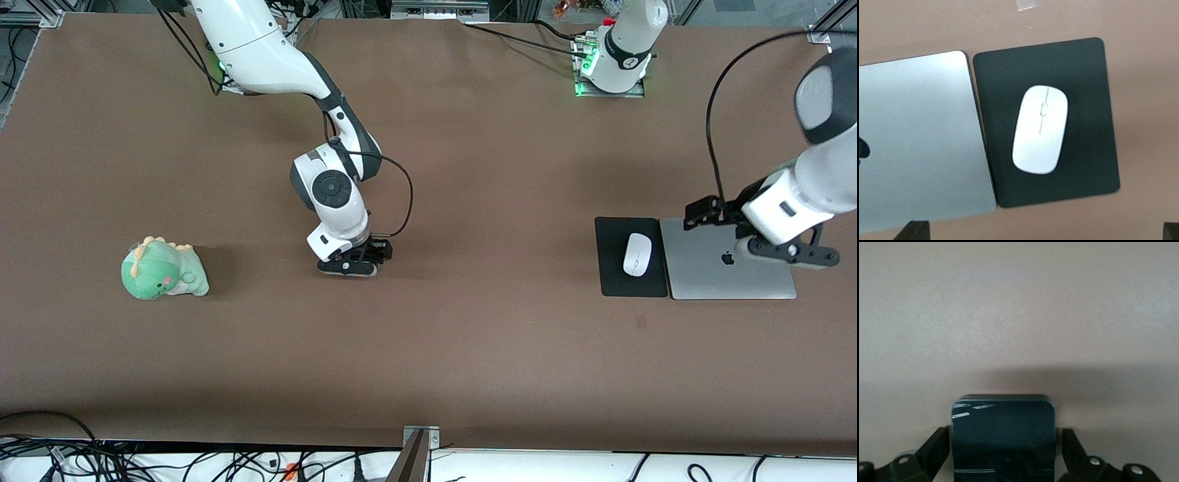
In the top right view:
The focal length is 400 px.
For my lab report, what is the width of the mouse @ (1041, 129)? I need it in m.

0.059 m

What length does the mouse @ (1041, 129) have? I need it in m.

0.114 m

